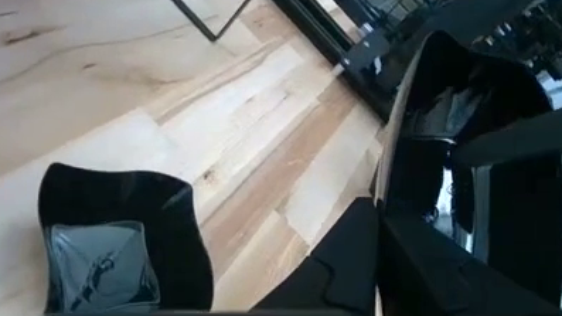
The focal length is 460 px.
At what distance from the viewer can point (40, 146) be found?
0.295 metres

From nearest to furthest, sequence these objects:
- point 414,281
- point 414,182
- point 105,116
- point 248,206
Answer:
point 414,281
point 414,182
point 105,116
point 248,206

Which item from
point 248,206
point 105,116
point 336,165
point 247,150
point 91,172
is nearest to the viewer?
point 91,172

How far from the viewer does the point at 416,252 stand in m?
0.074

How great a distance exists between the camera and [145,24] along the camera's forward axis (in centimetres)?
42.3

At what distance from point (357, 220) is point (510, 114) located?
70 mm

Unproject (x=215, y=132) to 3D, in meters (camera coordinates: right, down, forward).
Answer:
(-0.054, -0.022, 0.402)

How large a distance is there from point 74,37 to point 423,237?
35.1 cm

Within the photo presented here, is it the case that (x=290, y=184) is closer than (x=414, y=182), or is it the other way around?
(x=414, y=182)

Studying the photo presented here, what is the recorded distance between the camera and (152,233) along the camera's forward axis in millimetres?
297

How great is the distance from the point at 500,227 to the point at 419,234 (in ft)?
0.208

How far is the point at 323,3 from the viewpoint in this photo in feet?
2.416

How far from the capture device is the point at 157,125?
36.5cm

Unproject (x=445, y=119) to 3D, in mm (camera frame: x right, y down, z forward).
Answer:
(46, -11, 123)

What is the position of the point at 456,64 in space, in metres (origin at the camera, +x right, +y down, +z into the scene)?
(0.049, -0.026, 0.121)

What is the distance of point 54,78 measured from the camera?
0.329 metres

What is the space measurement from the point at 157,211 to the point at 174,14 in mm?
240

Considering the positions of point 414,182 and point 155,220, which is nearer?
point 414,182

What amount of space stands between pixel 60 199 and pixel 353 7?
275.3 cm

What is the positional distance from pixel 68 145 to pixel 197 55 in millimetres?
174

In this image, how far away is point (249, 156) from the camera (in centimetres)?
41.3

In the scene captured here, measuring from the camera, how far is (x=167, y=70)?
1.337 ft

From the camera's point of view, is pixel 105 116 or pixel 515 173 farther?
pixel 105 116
